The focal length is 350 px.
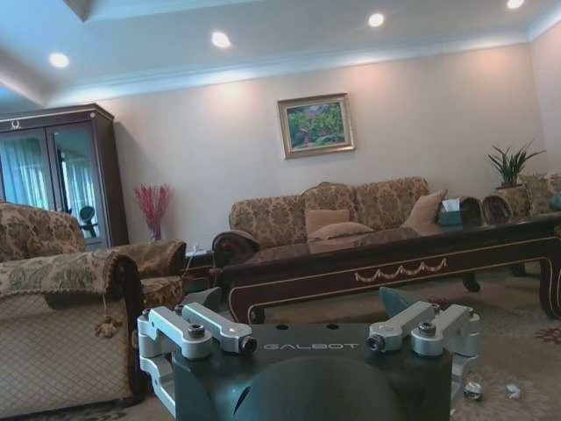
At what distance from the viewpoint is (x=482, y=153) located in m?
3.909

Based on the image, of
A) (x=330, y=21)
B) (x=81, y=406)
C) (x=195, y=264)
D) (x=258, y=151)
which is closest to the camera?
(x=81, y=406)

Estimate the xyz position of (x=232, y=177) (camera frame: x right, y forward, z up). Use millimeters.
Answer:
(-546, 3813, 420)

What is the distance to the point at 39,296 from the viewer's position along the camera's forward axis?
50.89 inches

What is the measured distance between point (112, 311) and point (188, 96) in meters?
2.976

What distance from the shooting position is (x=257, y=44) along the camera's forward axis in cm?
354.5

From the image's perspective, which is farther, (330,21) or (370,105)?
(370,105)

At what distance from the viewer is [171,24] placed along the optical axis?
3.018 m

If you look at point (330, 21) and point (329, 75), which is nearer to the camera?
point (330, 21)

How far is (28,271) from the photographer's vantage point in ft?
4.308

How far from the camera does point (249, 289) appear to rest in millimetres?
1629

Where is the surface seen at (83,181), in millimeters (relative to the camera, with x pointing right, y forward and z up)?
(-1963, 3387, 342)

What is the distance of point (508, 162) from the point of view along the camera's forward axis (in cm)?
384.3

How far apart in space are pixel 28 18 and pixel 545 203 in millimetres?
4154

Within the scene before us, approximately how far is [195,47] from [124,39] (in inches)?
26.39

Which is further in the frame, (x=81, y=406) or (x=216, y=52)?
(x=216, y=52)

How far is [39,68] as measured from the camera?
3.405m

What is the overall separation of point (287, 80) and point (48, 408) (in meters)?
3.536

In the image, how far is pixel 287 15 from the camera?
3128 millimetres

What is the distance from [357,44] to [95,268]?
366.2 centimetres

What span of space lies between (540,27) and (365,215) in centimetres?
295.3

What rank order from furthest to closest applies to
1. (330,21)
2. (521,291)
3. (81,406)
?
(330,21) > (521,291) > (81,406)

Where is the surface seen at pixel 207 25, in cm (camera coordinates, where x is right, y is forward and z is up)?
(-68.1, 311.2, 172.6)
